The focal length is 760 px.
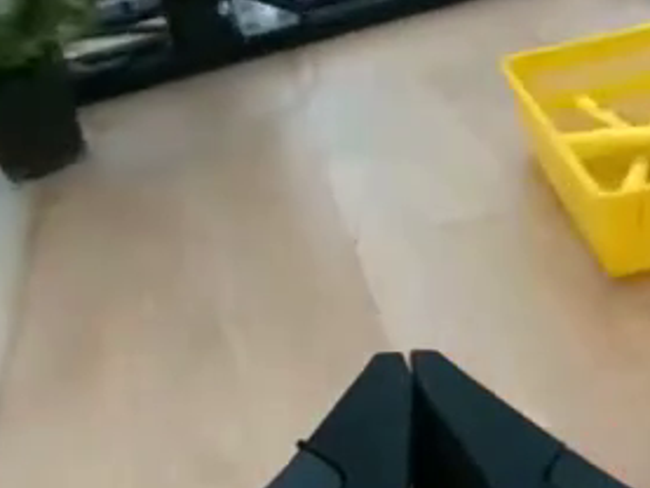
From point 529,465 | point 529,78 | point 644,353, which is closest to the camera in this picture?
point 529,465

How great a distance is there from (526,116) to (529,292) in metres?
0.101

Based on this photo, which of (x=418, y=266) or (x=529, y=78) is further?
(x=529, y=78)

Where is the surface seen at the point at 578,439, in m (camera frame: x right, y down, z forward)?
(0.095, 0.074, 0.281)

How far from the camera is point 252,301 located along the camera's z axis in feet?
1.279

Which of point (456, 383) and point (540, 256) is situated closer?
point (456, 383)

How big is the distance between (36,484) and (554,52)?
34.2 cm

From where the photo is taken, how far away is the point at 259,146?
525 millimetres

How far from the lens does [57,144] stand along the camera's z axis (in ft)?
1.787

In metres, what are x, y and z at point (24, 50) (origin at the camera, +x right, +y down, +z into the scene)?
(-0.188, -0.121, 0.473)

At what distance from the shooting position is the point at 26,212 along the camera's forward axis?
1.708 feet

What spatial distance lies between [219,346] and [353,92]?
264 millimetres

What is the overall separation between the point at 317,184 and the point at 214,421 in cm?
18.6

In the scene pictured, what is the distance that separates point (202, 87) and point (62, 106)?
13.3 cm

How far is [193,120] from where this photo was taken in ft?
1.920

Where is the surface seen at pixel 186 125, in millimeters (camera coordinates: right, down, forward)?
(-106, -90, 579)

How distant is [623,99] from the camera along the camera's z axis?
43.2 centimetres

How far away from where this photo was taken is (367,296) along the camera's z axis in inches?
14.66

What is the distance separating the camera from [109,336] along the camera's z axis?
39.0cm

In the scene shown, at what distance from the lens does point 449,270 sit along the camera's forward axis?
0.376 meters

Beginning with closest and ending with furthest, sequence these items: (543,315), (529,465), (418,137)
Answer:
(529,465) < (543,315) < (418,137)

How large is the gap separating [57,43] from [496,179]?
0.287m

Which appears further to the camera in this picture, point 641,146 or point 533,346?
point 641,146
